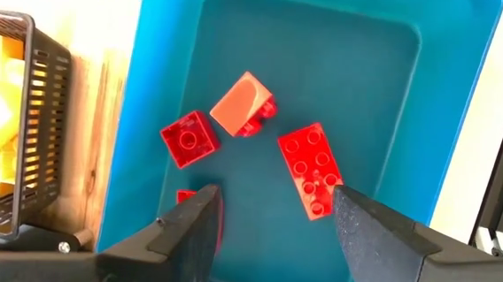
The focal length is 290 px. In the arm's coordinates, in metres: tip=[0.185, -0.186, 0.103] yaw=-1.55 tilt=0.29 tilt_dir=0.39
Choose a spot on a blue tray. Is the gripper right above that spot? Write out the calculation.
Blue tray: pixel (364, 55)
Where the gripper would land: (284, 167)
Error right in the image ~ 0.059 m
Error up in the image ~ 0.082 m
Image right, in the arm's axes = (cos(yaw), sin(yaw)) = (cos(-1.55), sin(-1.55)) = (0.021, -1.000)
Image up, in the arm's axes = (-sin(yaw), cos(yaw)) = (1.000, 0.021)
Move = error right * image right + error up * image up = 0.059 * (0.021, -1.000) + 0.082 * (1.000, 0.021) = (0.083, -0.057) m
Goal = tip + move = (0.185, -0.186) + (0.083, -0.057) = (0.268, -0.243) m
Length of the move = sqrt(0.083**2 + (-0.057)**2) = 0.101 m
Lined up (within 0.02 m)? 0.101 >= 0.02, so no
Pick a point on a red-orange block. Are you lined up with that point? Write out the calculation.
Red-orange block: pixel (246, 105)
Where the gripper would land: (284, 167)
Error right in the image ~ -0.020 m
Error up in the image ~ 0.039 m
Image right, in the arm's axes = (cos(yaw), sin(yaw)) = (cos(-1.55), sin(-1.55)) = (0.021, -1.000)
Image up, in the arm's axes = (-sin(yaw), cos(yaw)) = (1.000, 0.021)
Move = error right * image right + error up * image up = -0.020 * (0.021, -1.000) + 0.039 * (1.000, 0.021) = (0.039, 0.021) m
Goal = tip + move = (0.185, -0.186) + (0.039, 0.021) = (0.224, -0.165) m
Length of the move = sqrt(0.039**2 + 0.021**2) = 0.044 m
Lined up (within 0.02 m)? 0.044 >= 0.02, so no
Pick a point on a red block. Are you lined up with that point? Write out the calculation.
Red block: pixel (303, 146)
Where the gripper would land: (284, 167)
Error right in the image ~ 0.012 m
Error up in the image ~ 0.015 m
Image right, in the arm's axes = (cos(yaw), sin(yaw)) = (cos(-1.55), sin(-1.55)) = (0.021, -1.000)
Image up, in the arm's axes = (-sin(yaw), cos(yaw)) = (1.000, 0.021)
Move = error right * image right + error up * image up = 0.012 * (0.021, -1.000) + 0.015 * (1.000, 0.021) = (0.015, -0.012) m
Goal = tip + move = (0.185, -0.186) + (0.015, -0.012) = (0.200, -0.198) m
Length of the move = sqrt(0.015**2 + (-0.012)**2) = 0.019 m
Lined up (within 0.02 m)? 0.019 < 0.02, so yes
